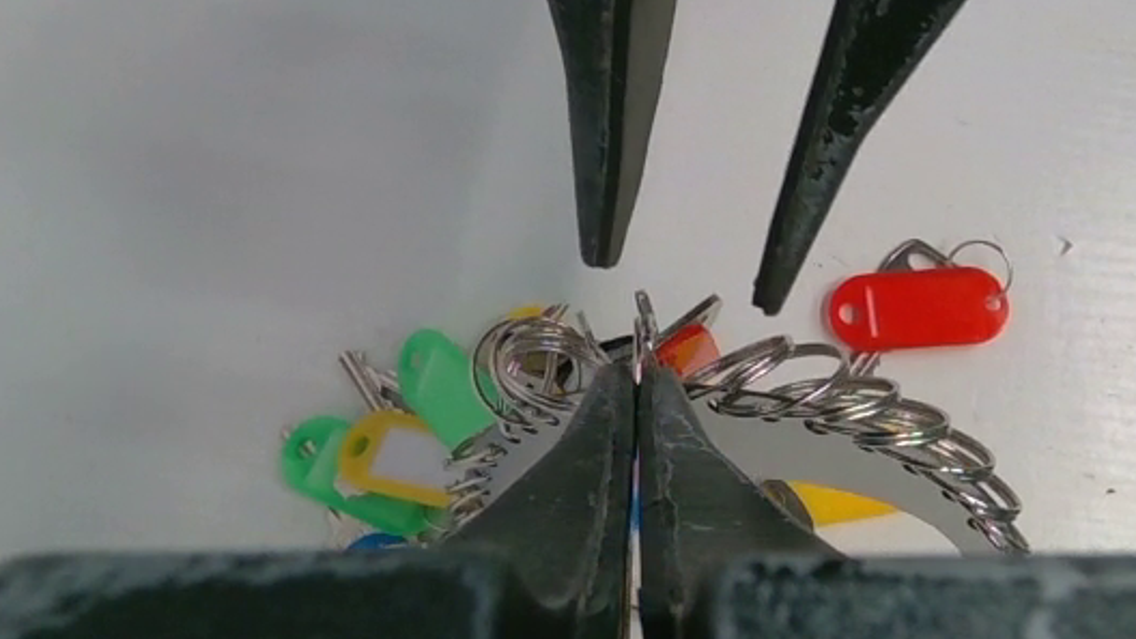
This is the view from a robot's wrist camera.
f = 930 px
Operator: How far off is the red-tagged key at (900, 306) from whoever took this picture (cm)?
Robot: 25.5 cm
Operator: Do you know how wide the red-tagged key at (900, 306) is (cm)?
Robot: 2.1 cm
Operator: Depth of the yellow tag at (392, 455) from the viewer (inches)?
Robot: 9.8 in
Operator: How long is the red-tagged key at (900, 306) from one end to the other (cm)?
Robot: 5.0 cm
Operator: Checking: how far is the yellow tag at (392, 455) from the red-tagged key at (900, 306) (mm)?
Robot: 143 mm
